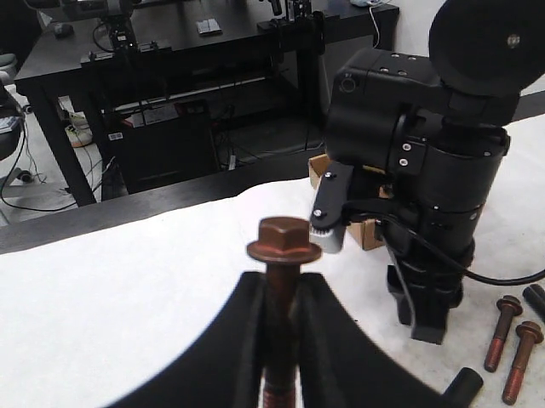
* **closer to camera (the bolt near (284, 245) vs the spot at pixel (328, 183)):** bolt near (284, 245)
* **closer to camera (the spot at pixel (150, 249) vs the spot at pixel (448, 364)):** spot at pixel (448, 364)
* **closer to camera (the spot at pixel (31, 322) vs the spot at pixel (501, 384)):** spot at pixel (501, 384)
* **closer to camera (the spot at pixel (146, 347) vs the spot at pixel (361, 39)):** spot at pixel (146, 347)
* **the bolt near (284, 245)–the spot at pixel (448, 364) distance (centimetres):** 30.9
